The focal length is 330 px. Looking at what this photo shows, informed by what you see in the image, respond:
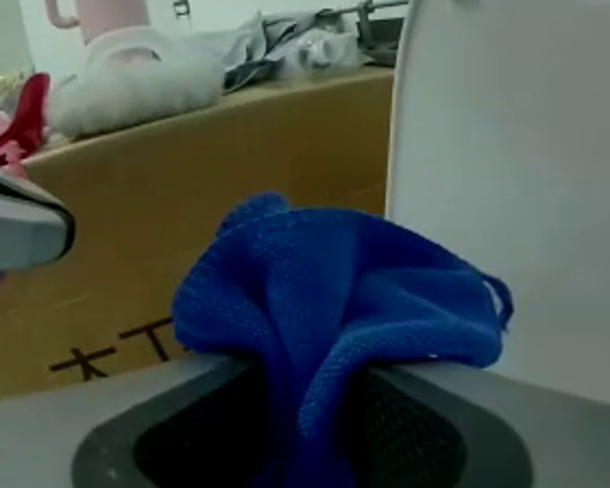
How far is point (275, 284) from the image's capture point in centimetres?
10.9

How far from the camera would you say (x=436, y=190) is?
20.7 centimetres

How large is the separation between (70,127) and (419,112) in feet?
0.934

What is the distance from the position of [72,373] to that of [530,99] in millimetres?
464

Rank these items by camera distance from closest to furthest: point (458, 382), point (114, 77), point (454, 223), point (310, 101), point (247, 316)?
point (458, 382) → point (247, 316) → point (454, 223) → point (114, 77) → point (310, 101)

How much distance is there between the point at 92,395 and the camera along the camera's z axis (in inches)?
2.73

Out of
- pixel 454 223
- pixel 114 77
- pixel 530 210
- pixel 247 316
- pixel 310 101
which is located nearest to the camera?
pixel 247 316

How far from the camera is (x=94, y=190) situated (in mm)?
242

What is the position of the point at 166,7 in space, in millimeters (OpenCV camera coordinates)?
(-1453, -2399, 2706)

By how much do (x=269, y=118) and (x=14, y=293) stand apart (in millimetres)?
292

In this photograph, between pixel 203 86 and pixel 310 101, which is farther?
pixel 310 101

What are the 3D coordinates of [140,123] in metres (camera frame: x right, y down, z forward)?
(-0.139, -0.098, 0.246)

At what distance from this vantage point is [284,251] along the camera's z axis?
0.362 feet

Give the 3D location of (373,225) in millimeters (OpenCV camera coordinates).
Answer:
(25, -6, 118)

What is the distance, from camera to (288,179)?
1.057ft

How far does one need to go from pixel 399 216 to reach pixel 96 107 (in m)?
0.265

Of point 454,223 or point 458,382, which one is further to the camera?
point 454,223

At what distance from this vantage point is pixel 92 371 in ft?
1.078

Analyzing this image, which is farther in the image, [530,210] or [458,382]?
[530,210]

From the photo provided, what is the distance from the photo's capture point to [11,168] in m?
0.196

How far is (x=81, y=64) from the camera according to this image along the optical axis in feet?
0.820

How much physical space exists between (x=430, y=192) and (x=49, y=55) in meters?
3.840

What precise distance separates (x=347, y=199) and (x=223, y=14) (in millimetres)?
1453
